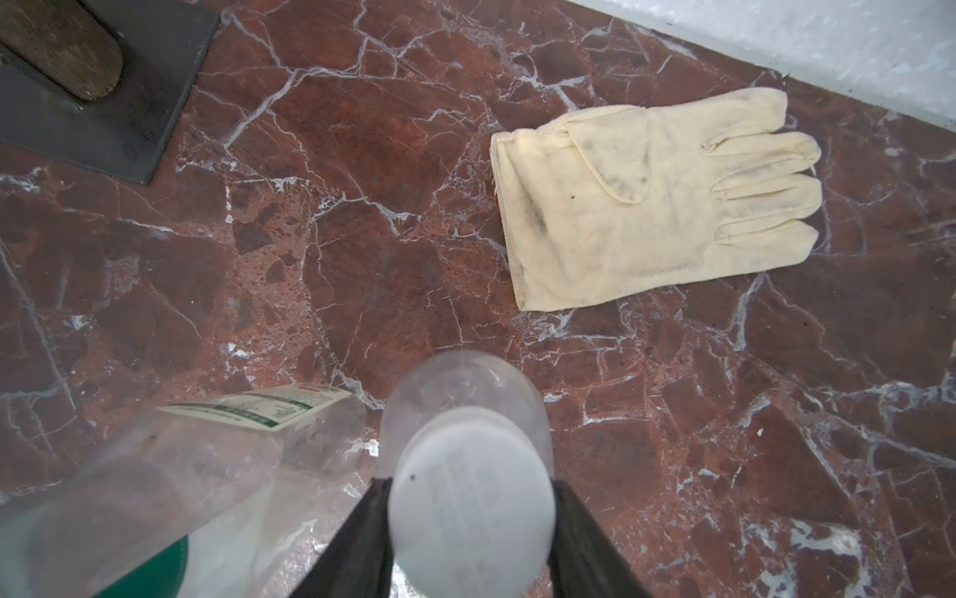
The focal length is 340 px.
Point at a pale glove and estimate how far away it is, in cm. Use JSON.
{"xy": [656, 196], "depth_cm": 26.0}
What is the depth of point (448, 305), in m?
0.249
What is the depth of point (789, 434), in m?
0.245
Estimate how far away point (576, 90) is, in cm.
27.7
